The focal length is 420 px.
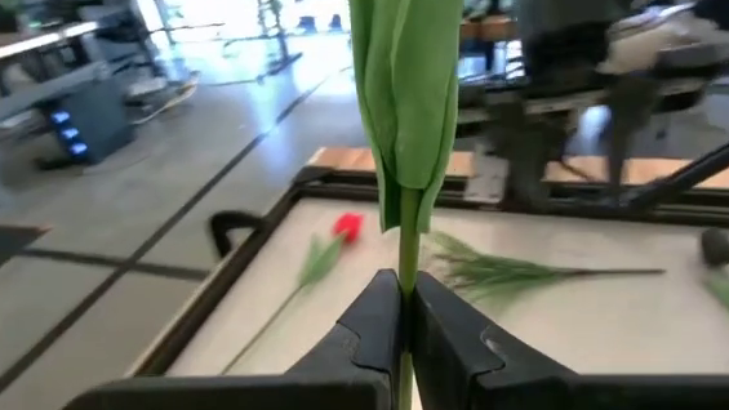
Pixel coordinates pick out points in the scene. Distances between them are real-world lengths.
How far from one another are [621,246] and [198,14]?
5.03m

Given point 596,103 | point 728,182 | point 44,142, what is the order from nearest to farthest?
point 596,103
point 728,182
point 44,142

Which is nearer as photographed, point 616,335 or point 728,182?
point 616,335

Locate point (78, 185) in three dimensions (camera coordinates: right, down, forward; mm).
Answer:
(-1920, -133, 2786)

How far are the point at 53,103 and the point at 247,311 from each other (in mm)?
3094

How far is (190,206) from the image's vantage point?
2.40 m

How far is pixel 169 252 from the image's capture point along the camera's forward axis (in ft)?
6.77

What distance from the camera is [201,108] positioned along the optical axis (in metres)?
3.73

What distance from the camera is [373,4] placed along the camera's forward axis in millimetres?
86

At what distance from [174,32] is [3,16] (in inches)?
79.86

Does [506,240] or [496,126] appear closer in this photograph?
[496,126]

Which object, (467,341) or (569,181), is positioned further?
(569,181)

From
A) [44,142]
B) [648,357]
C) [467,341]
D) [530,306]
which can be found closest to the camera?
[467,341]

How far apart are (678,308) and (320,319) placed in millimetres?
387

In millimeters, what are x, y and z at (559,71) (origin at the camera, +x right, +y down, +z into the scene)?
(133, -91, 287)

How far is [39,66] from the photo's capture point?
2785 millimetres

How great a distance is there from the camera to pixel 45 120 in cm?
283.3

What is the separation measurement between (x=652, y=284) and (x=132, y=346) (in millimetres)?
1713

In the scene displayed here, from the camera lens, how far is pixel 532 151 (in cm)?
29.0

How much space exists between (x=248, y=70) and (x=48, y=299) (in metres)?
3.30

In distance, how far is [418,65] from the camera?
0.276ft

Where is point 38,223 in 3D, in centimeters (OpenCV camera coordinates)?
(-191.1, 11.0, 242.2)

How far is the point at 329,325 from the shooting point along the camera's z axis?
0.47m
